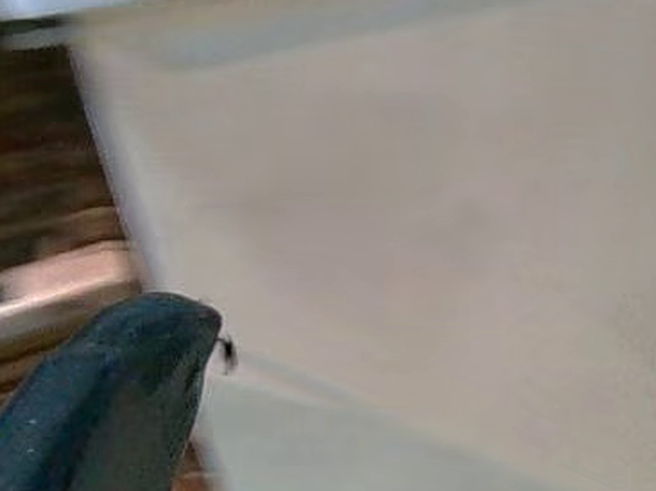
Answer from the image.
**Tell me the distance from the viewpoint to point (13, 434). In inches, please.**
2.6 in

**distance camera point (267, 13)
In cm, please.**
23.8 cm

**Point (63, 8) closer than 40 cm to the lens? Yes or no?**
yes

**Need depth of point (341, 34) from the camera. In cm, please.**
25.1 cm

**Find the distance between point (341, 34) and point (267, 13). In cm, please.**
2.7 cm

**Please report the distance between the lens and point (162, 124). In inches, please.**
9.7 in

